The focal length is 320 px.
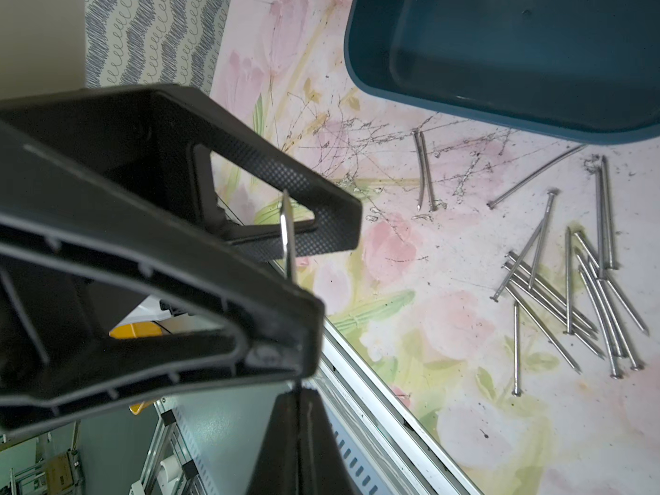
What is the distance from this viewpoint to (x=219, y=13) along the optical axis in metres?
0.527

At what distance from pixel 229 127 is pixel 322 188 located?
0.037 metres

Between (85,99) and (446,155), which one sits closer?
(85,99)

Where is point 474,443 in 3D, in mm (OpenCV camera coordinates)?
(131, 169, 322)

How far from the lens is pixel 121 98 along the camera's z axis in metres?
0.090

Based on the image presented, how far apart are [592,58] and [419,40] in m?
0.135

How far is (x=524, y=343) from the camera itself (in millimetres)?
287

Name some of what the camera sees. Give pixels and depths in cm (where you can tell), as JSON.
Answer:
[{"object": "single nail", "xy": [289, 246]}, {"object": "teal box wall", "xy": [355, 50], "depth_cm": 28.9}]

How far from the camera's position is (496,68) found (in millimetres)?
272

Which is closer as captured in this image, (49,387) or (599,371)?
(49,387)

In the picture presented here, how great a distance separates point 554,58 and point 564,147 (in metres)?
0.062

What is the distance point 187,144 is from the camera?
0.343ft

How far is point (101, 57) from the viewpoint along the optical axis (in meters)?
0.441

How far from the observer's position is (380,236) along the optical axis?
360 mm

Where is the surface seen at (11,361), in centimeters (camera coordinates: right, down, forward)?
(-7.5, 2.5, 6.7)

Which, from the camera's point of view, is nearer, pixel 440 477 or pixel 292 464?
pixel 292 464

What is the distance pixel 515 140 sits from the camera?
27.4cm

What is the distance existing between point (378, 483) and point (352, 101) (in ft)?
1.356
